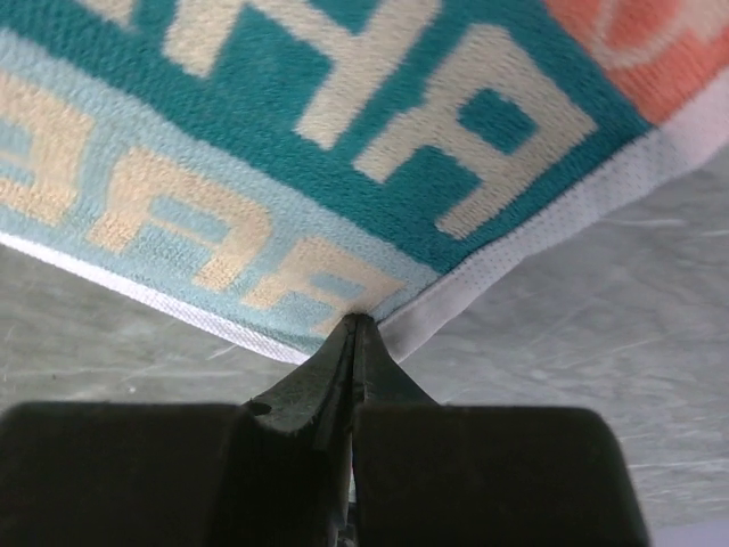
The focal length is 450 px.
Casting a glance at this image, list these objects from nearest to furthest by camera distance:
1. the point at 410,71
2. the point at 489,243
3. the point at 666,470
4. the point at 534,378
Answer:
the point at 410,71, the point at 489,243, the point at 534,378, the point at 666,470

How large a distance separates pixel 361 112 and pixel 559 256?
7.1 centimetres

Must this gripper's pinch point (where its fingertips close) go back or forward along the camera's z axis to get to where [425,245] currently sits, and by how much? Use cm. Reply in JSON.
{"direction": "back", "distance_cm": 3.2}

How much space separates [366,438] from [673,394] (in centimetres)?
20.5

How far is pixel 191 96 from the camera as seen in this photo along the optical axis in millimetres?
89

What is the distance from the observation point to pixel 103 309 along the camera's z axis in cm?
14.6

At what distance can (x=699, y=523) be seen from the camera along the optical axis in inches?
13.91

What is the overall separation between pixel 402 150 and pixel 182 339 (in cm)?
10.9

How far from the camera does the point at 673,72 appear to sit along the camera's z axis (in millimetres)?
84

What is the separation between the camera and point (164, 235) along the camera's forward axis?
0.116 metres

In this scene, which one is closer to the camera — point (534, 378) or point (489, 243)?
point (489, 243)

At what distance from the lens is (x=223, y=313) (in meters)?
0.140

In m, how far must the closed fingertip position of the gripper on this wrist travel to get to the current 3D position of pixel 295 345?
0.023

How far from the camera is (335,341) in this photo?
0.118 meters

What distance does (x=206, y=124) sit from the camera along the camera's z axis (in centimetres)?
9.3

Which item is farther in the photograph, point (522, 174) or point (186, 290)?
point (186, 290)

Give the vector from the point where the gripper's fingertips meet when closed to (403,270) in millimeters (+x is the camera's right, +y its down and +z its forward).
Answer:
(14, -19, -25)

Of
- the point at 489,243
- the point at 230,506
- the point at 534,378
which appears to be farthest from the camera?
the point at 534,378

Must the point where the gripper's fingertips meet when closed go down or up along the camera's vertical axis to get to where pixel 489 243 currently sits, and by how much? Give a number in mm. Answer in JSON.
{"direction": "up", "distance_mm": 26}

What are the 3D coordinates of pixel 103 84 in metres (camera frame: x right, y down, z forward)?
(-0.053, -0.036, 0.087)

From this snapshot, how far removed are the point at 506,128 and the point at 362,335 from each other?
0.209ft

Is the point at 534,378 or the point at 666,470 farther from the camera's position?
the point at 666,470

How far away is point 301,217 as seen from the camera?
0.112 meters

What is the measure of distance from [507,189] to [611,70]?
3.1cm

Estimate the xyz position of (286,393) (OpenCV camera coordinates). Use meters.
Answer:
(-0.016, 0.023, 0.083)

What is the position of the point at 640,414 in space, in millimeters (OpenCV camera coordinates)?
(122, 65, 203)

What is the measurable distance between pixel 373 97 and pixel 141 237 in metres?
0.072
